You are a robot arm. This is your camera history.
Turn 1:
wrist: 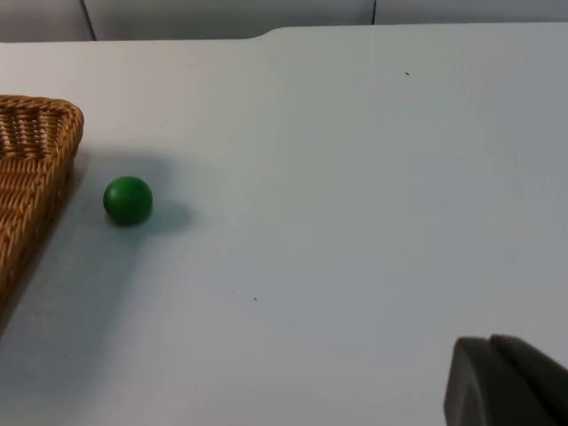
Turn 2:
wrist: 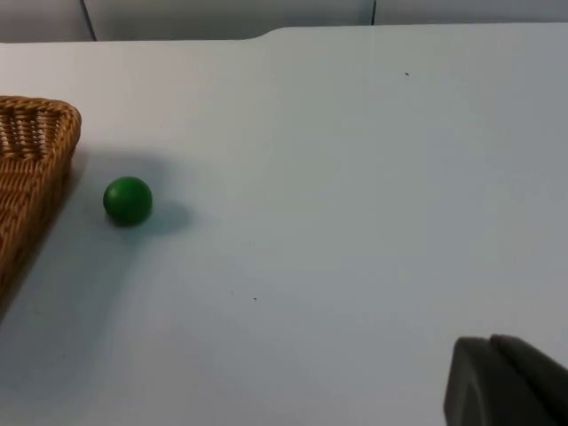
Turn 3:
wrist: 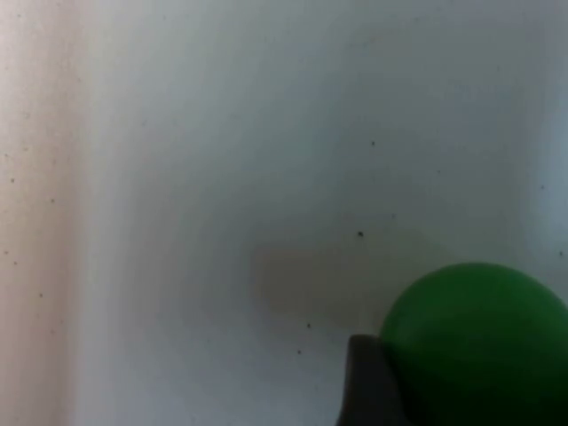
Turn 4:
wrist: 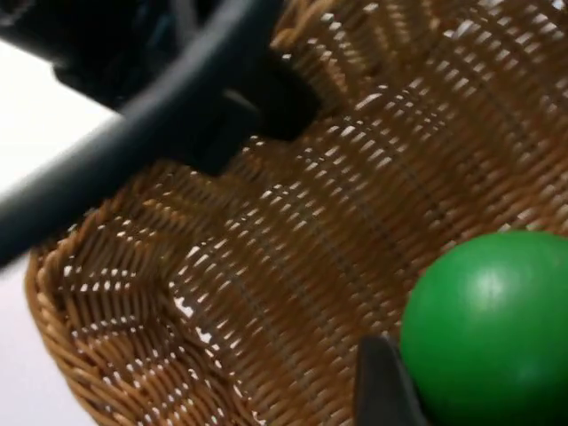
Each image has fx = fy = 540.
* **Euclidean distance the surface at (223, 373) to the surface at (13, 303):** 20 centimeters.
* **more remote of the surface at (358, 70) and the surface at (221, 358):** The surface at (221, 358).
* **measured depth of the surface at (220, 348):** 26 centimeters.
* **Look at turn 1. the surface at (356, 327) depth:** 43 centimeters.
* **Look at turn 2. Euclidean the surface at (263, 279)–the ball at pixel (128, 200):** 14 centimeters.
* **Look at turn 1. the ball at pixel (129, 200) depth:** 48 centimeters.
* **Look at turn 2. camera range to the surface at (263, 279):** 46 centimeters.
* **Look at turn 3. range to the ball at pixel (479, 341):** 12 centimeters.
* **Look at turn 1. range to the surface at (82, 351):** 42 centimeters.
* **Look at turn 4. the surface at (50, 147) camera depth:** 40 centimeters.
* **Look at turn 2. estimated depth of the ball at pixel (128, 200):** 48 centimeters.
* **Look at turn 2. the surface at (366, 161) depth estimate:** 56 centimeters.
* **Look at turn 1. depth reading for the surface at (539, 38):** 70 centimeters.
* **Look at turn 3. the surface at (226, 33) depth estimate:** 14 centimeters.
